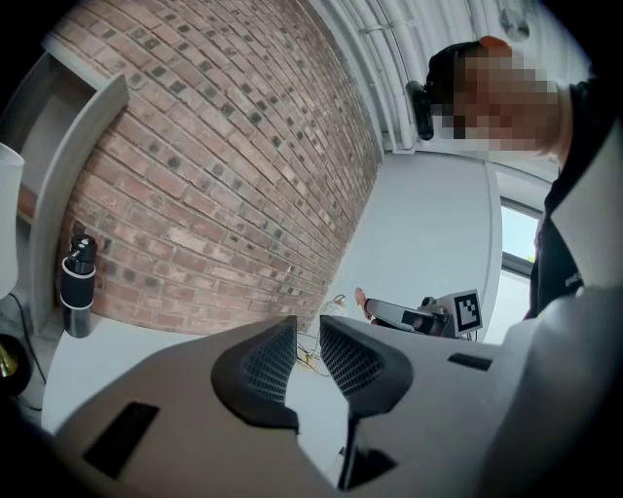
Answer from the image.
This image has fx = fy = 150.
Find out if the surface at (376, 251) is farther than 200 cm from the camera Nope.
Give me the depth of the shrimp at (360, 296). About 24.6 cm from the camera.
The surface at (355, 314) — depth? It's roughly 101.6 cm from the lens.
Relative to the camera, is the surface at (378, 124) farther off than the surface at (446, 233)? Yep.
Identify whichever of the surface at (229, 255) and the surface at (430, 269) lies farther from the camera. The surface at (430, 269) is deeper.
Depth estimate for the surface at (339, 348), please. The camera is 8.6 cm from the surface at (339, 348).
